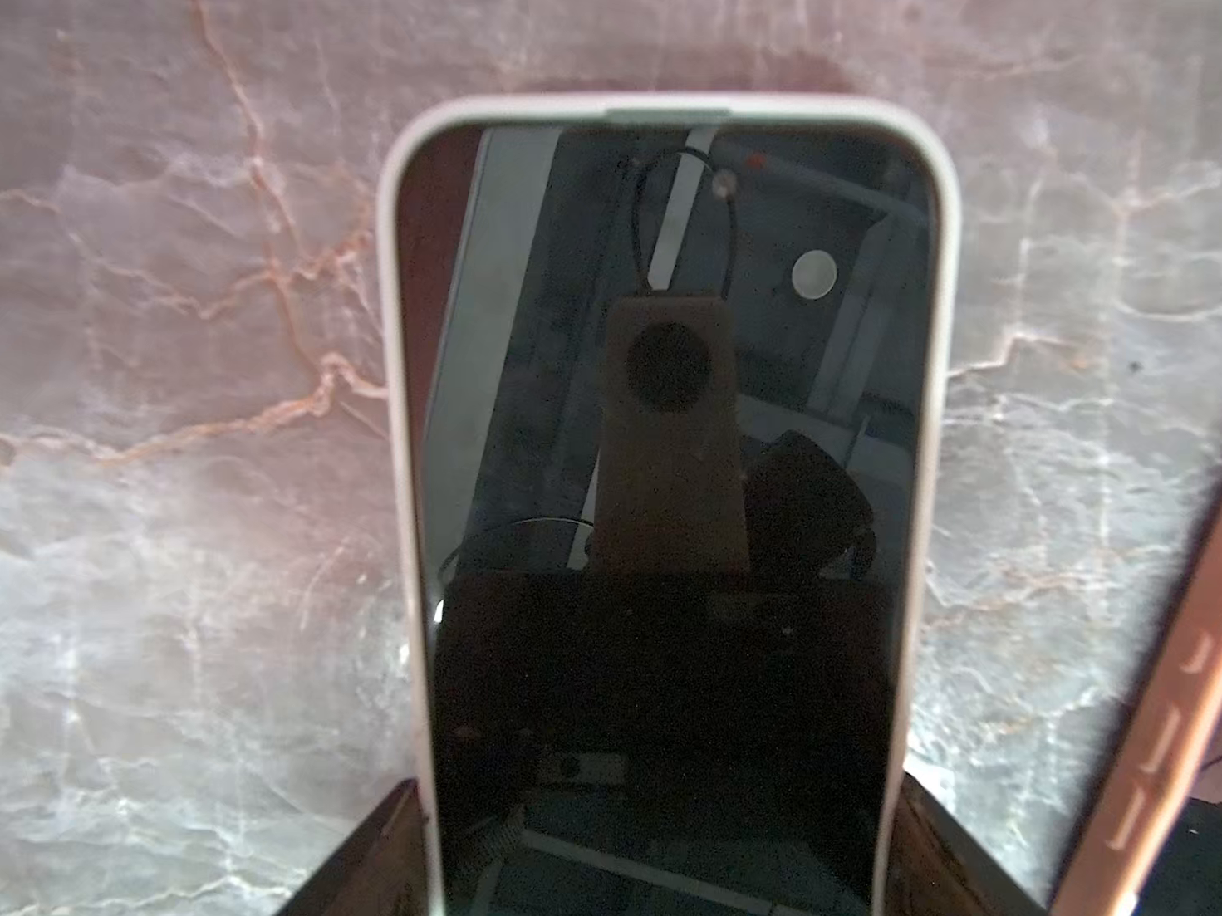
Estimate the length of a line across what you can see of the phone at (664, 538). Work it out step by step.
Physical size ≈ 8.0 cm
Opposite edges: (402, 540), (926, 537)
Apparent size = √((926 - 402)² + (540 - 537)²) = 524 px
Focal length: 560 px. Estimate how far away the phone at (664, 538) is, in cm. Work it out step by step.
Depth = focal length · physical size / apparent size = 560 · 8.0 / 524 = 8.5 cm
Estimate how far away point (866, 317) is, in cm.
8.2
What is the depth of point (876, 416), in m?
0.084
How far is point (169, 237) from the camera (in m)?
0.085
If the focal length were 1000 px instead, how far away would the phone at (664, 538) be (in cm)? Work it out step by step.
Depth = focal length · physical size / apparent size = 1000 · 8.0 / 524 = 15.3 cm
